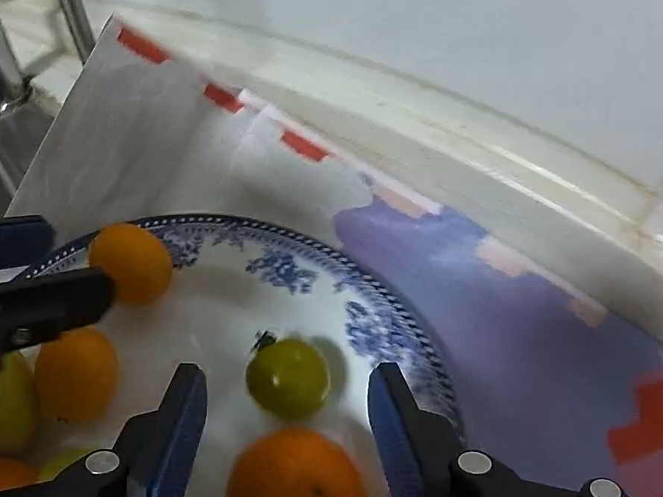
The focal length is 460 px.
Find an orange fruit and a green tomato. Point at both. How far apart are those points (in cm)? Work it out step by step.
Orange fruit: pixel (294, 490), depth ≈ 11.1 cm
Green tomato: pixel (286, 372), depth ≈ 14.6 cm
Gap in the image plane ≈ 2.4 cm
Depth gap = 14.6 − 11.1 = 3.5 cm
Total distance = √(gap in the image plane² + depth gap²) = √(2.4² + 3.5²) = 4.2 cm
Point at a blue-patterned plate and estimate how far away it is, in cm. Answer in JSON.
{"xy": [244, 278], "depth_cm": 19.3}
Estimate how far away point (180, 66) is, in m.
0.197
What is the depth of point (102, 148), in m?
0.196
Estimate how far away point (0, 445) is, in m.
0.129
